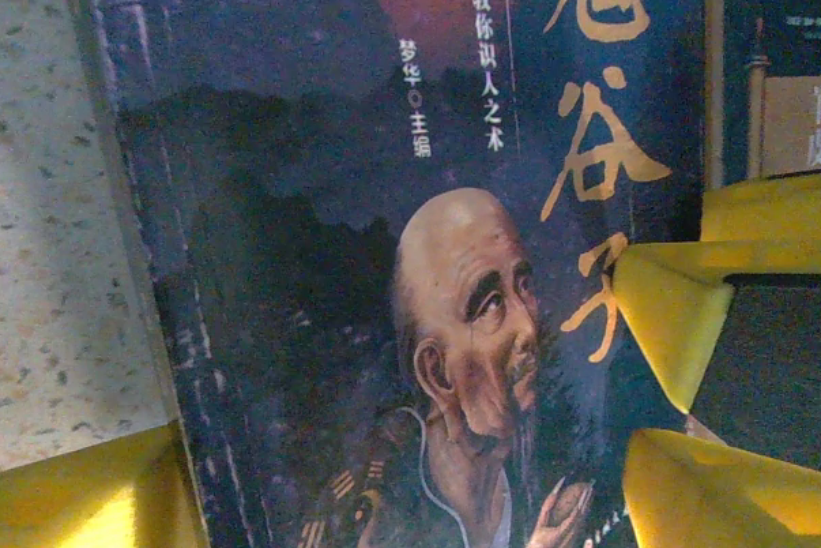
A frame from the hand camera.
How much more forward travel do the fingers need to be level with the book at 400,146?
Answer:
Approx. 3.1 cm.
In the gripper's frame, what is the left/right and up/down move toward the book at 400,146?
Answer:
Left 0.4 cm, up 4.7 cm.
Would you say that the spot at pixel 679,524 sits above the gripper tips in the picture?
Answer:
No.
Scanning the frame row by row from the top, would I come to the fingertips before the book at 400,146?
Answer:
No.
